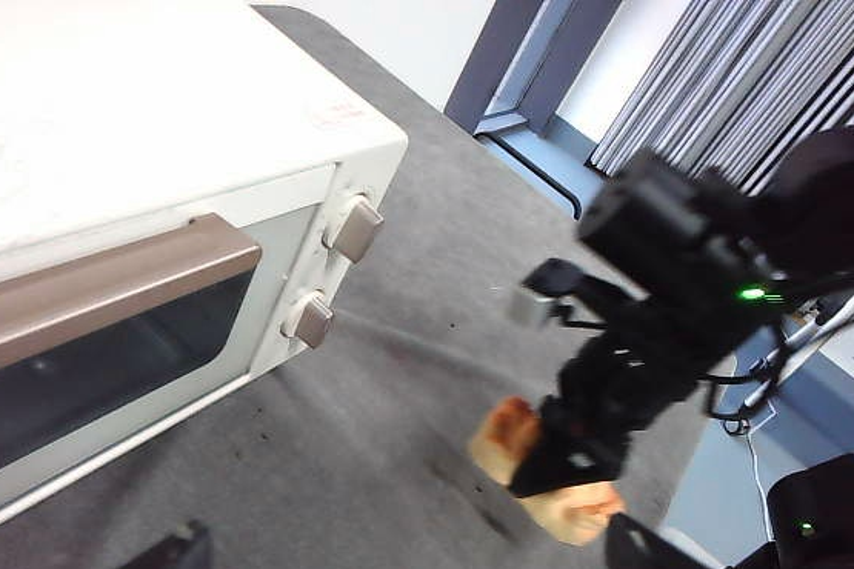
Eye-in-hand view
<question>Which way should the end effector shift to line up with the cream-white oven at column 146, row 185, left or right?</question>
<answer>left</answer>
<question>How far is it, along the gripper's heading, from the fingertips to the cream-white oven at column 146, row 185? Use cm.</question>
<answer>roughly 15.7 cm</answer>
